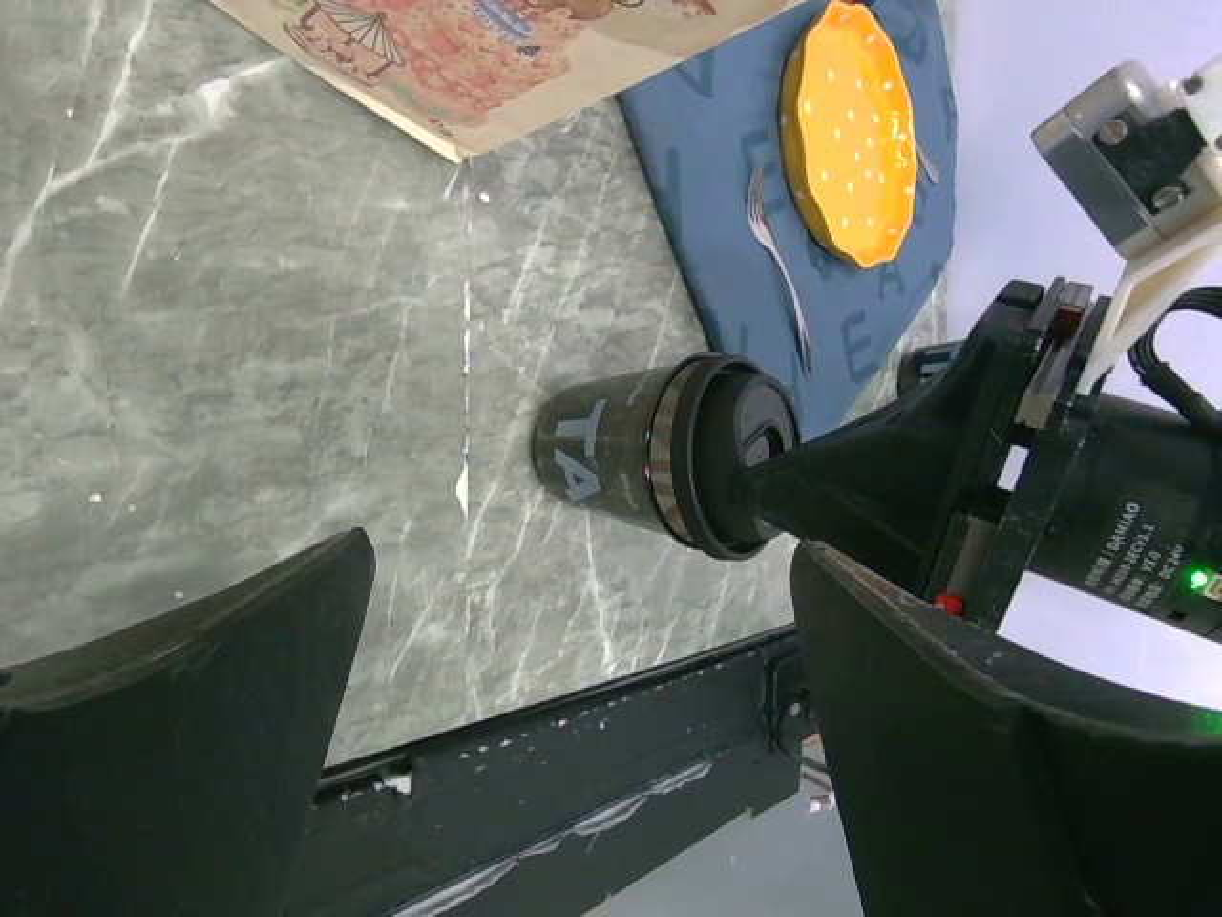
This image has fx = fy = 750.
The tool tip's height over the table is nineteen centimetres.
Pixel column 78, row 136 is zero centimetres above the table.
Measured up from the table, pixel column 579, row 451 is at five centimetres.
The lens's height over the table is thirty centimetres.
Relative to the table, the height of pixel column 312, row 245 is zero centimetres.
